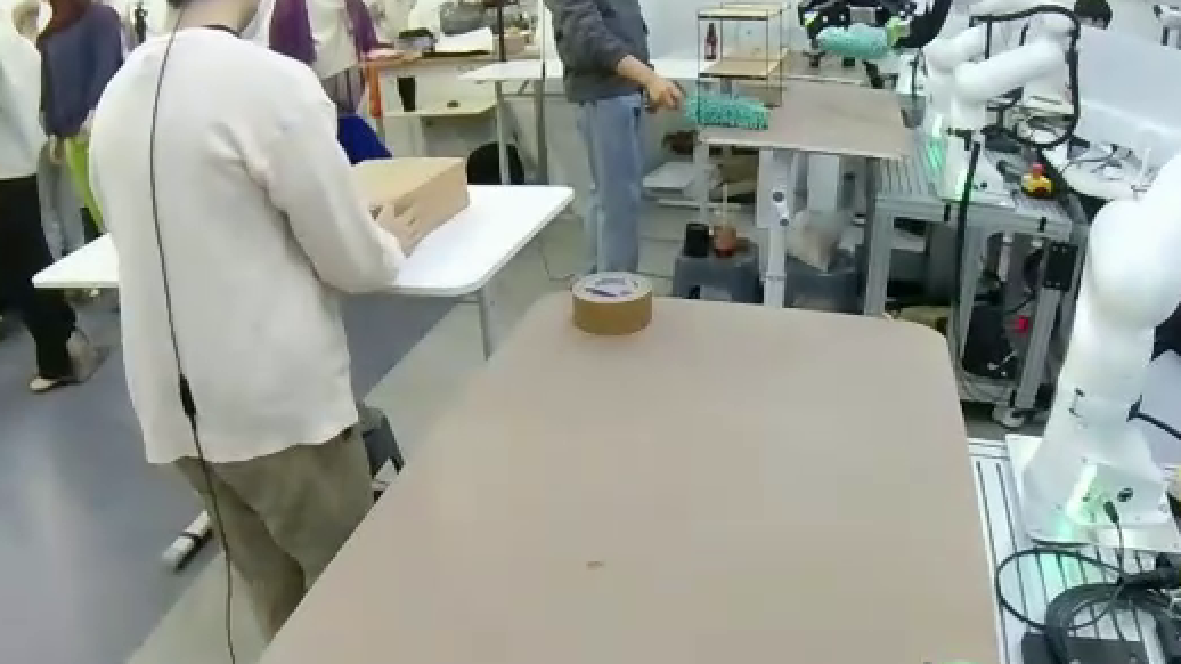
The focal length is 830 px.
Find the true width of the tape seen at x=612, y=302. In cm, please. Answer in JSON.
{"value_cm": 11.1}
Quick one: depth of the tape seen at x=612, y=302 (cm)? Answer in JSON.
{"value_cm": 108.8}
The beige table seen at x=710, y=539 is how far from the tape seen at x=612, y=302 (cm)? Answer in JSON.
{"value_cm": 44.3}
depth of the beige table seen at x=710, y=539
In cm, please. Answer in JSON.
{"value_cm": 75.8}
